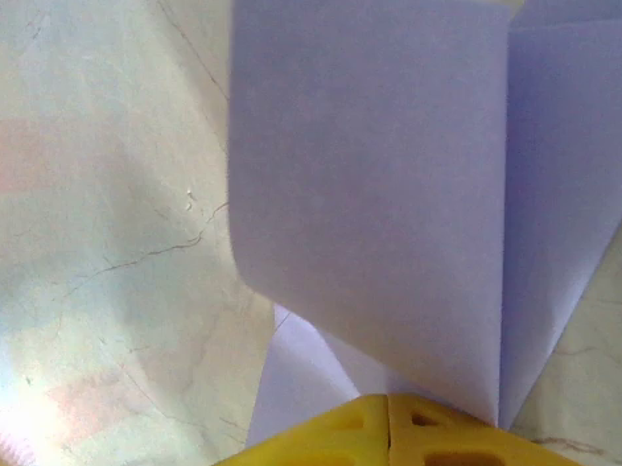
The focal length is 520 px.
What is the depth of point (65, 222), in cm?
18.7
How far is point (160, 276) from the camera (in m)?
0.145
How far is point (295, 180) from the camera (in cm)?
9.6
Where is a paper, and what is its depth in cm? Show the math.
Pixel: (433, 223)
Endpoints: (475, 2), (501, 423)
Size in pixels = √((501 - 475)² + (423 - 2)²) = 422 px
True size ≈ 6.0 cm
Depth = focal length · true size / size in pixels = 520 · 6.0 / 422 = 7.4 cm
